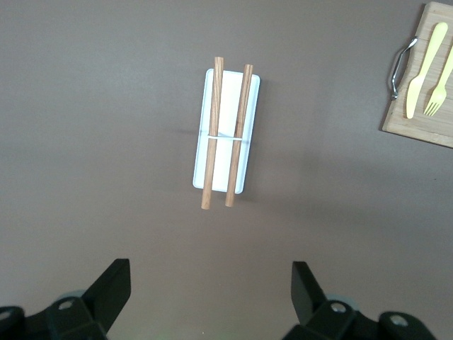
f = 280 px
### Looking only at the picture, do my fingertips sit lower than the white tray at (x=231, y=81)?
yes

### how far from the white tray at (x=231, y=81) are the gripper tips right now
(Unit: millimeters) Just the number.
426

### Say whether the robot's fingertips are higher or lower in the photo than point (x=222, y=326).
higher

